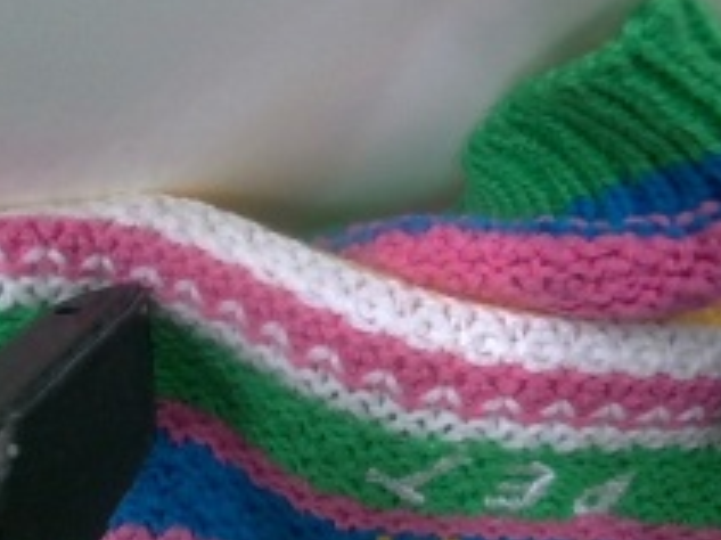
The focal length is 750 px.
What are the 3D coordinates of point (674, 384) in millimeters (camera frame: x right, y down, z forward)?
(38, 14, 87)

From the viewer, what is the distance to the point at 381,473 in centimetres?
9.0

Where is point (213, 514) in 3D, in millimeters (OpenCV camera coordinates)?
(-19, 32, 97)

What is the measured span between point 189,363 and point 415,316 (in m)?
0.029

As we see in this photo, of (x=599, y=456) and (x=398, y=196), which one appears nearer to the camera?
(x=599, y=456)

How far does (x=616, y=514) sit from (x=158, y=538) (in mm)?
59

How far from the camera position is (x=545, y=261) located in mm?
87

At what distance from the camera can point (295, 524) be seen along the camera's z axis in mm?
95

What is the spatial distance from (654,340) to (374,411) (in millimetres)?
35

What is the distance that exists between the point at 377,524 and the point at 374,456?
0.034 feet

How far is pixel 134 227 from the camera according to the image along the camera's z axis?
0.288ft

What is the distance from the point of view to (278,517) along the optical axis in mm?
96

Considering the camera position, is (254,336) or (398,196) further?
(398,196)

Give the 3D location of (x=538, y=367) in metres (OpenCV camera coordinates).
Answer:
(0.021, 0.011, 0.085)

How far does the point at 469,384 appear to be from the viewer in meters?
0.084

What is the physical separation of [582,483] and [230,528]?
45 millimetres

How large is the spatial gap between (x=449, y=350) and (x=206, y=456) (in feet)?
0.115

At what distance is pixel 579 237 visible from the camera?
0.087 m

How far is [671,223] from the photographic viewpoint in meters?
0.086

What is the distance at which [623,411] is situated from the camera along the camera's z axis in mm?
88
